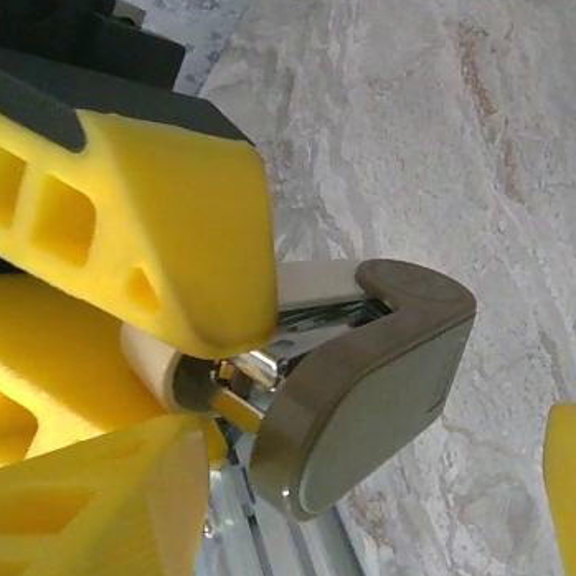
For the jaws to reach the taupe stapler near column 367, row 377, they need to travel 1 millimetre left, 8 millimetres up and 4 millimetres forward.
